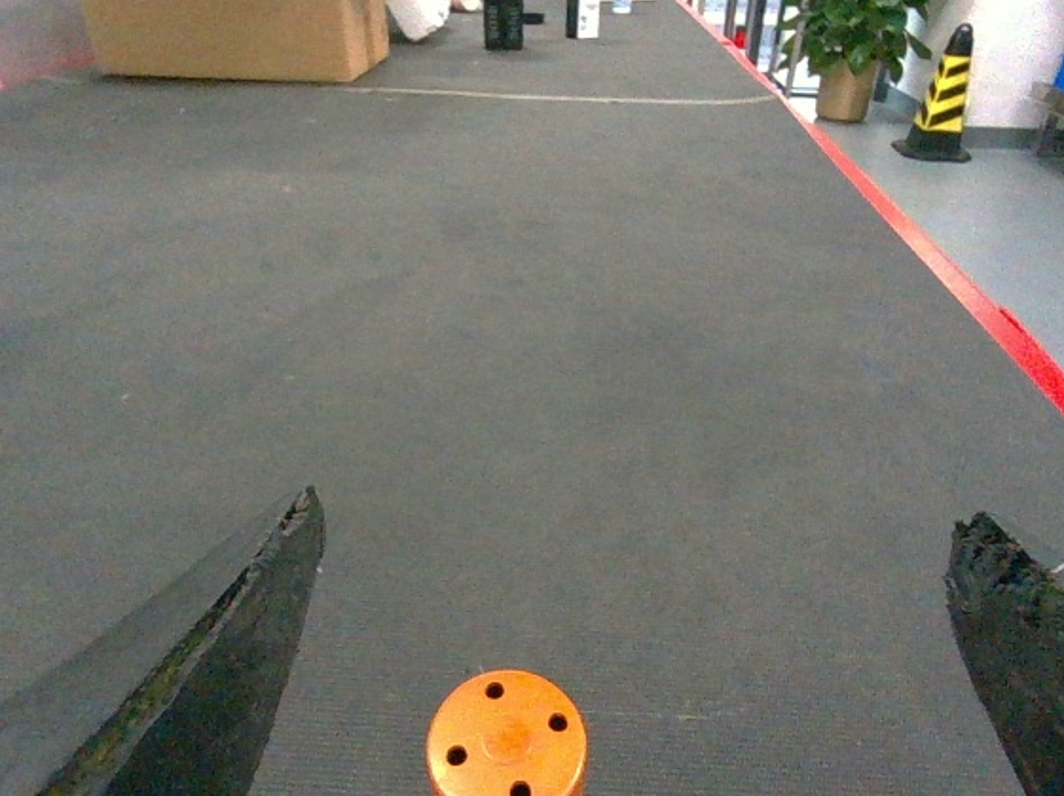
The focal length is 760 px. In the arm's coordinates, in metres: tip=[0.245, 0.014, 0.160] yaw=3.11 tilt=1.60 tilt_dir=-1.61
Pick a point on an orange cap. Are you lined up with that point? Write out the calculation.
Orange cap: pixel (507, 741)
Where the gripper would land if lowered straight down: below the picture
Error right in the picture ≈ -0.015 m
Error up in the picture ≈ 0.061 m
Picture right, in the arm's axes = (cos(yaw), sin(yaw)) = (cos(3.11), sin(3.11)) = (-1.000, 0.032)
Picture up, in the arm's axes = (-sin(yaw), cos(yaw)) = (-0.032, -1.000)
Move = error right × picture right + error up × picture up = -0.015 × (-1.000, 0.032) + 0.061 × (-0.032, -1.000) = (0.013, -0.061) m
New position = tip + move = (0.245, 0.014) + (0.013, -0.061) = (0.258, -0.047) m
Distance to move = √(0.013² + (-0.061)²) = 0.062 m
Lined up (within 0.02 m)? 0.062 ≥ 0.02, so no
